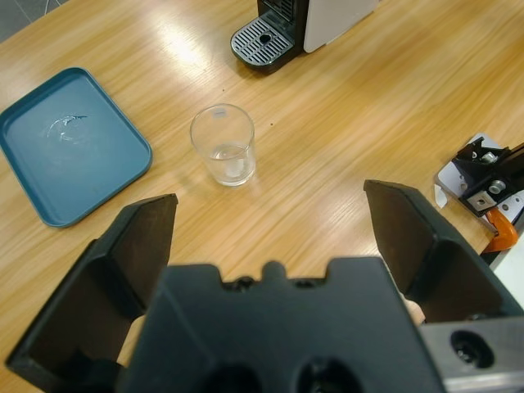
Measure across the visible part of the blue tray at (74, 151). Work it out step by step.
Physical span ≈ 17.4 cm
Opposite edges: (19, 181), (119, 110)
Span in the image = √((119 - 19)² + (181 - 110)²) = 123 px
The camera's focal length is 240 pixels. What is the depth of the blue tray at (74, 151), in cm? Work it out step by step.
Depth = focal length × physical span / span in the image = 240 × 17.4 / 123 = 34.0 cm
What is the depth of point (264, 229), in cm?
32.7
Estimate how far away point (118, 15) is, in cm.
42.9
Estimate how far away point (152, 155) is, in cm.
35.4
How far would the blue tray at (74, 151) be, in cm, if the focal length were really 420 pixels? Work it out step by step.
Depth = focal length × physical span / span in the image = 420 × 17.4 / 123 = 59.4 cm
